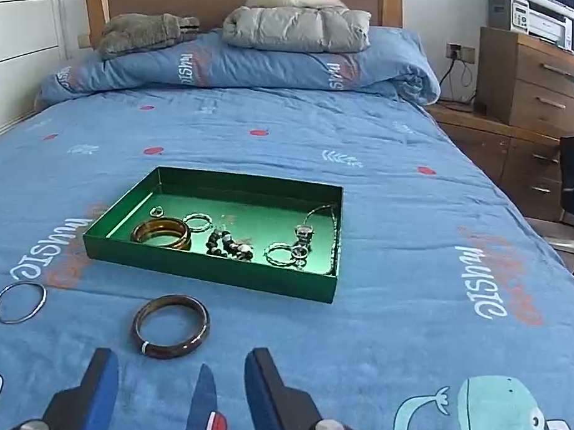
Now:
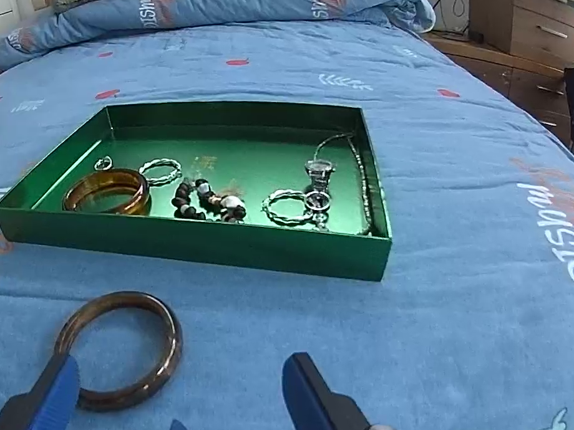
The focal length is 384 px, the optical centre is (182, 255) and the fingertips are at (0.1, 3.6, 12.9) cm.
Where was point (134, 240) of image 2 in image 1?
[180, 266]
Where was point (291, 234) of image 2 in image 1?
[280, 271]
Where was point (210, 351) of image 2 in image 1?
[224, 331]
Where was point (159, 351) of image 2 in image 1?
[195, 329]
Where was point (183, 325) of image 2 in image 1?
[210, 317]
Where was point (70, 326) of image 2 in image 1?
[142, 312]
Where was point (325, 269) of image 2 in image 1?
[297, 293]
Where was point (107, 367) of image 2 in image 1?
[165, 335]
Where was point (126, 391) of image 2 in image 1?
[176, 347]
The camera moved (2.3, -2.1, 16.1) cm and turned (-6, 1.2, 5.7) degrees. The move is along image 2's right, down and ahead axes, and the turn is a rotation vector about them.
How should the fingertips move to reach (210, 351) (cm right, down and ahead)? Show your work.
In image 1: (224, 331)
Lens distortion: small
Without the rotation = (224, 331) rotated by (6, -1.2, -5.7) degrees = (221, 286)
Parallax in y = 286 − 351 = -65 px
Pixels from centre = 286 − 255 = 31 px
Depth = (focal length × move down − pixels from centre × move ahead) / parallax = (384 × (-2.1) − 31 × 16.1) / (-65) = (-806.4 − 499.1) / (-65) = -1305.5 / (-65) = 20.1 cm
Right of the camera = (x − centre x) × depth / focal length = (210 − 182) × 20.1 / 384 = 1.5 cm
Down from the camera = (y − centre y) × depth / focal length = (351 − 255) × 20.1 / 384 = 5.0 cm
Offset = (right, down, depth) − fingertips = (1.5, 5.0, 20.1) − (0.1, 3.6, 12.9) = (1.4, 1.4, 7.2) cm
Between the fingers? no
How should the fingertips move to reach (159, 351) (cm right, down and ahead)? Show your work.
In image 1: (195, 329)
Lens distortion: small
Without the rotation = (195, 329) rotated by (6, -1.2, -5.7) degrees = (192, 287)
Parallax in y = 287 − 351 = -64 px
Pixels from centre = 287 − 255 = 32 px
Depth = (focal length × move down − pixels from centre × move ahead) / parallax = (384 × (-2.1) − 32 × 16.1) / (-64) = (-806.4 − 515.2) / (-64) = -1321.6 / (-64) = 20.6 cm
Right of the camera = (x − centre x) × depth / focal length = (159 − 182) × 20.6 / 384 = -1.2 cm
Down from the camera = (y − centre y) × depth / focal length = (351 − 255) × 20.6 / 384 = 5.2 cm
Offset = (right, down, depth) − fingertips = (-1.2, 5.2, 20.6) − (0.1, 3.6, 12.9) = (-1.3, 1.6, 7.7) cm
Between the fingers? no
